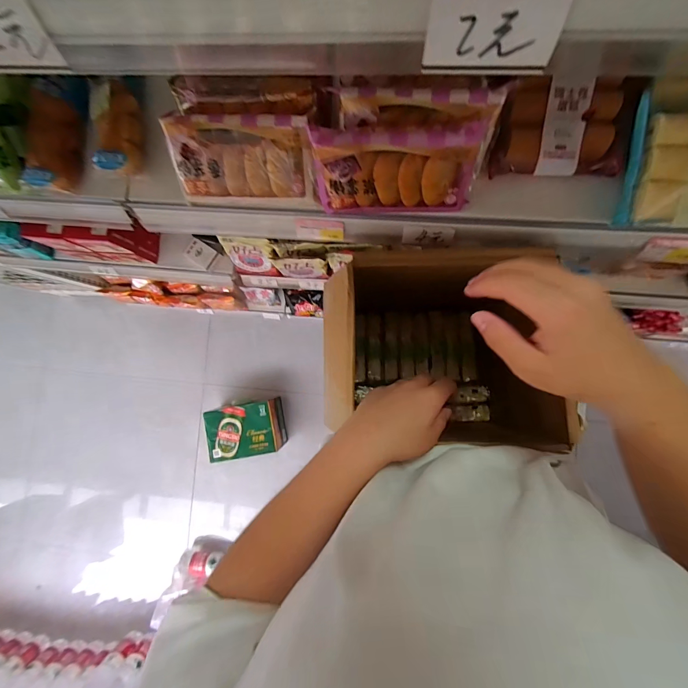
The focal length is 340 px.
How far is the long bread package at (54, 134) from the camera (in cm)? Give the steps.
Endpoints: (60, 75), (51, 188)
Real size ≈ 15.8 cm
Size in the image = √((60 − 51)² + (188 − 75)²) = 113 px
Distance = focal length × real size ÷ size in the image = 340 × 15.8 ÷ 113 = 47.5 cm
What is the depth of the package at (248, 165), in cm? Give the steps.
Endpoints: (170, 157), (312, 163)
Real size ≈ 18.0 cm
Size in the image = √((312 − 170)² + (163 − 157)²) = 142 px
Distance = focal length × real size ÷ size in the image = 340 × 18.0 ÷ 142 = 43.1 cm
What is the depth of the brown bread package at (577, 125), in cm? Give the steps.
Endpoints: (488, 176), (648, 79)
Real size ≈ 22.4 cm
Size in the image = √((648 − 488)² + (176 − 79)²) = 187 px
Distance = focal length × real size ÷ size in the image = 340 × 22.4 ÷ 187 = 40.7 cm
